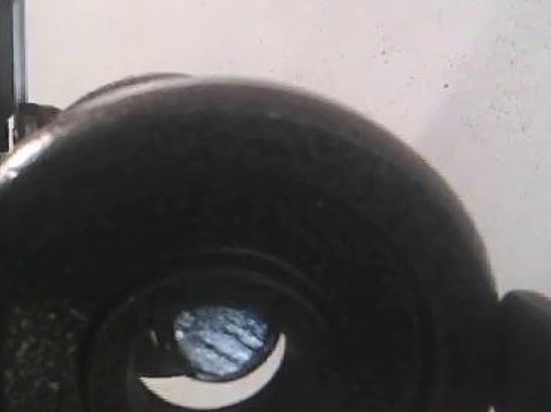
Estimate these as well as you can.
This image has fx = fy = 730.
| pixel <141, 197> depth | 3.7 inches. |
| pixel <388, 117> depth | 14.6 inches. |
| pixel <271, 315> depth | 4.0 inches. |
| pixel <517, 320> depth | 4.2 inches. |
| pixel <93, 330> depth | 3.8 inches. |
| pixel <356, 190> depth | 3.9 inches. |
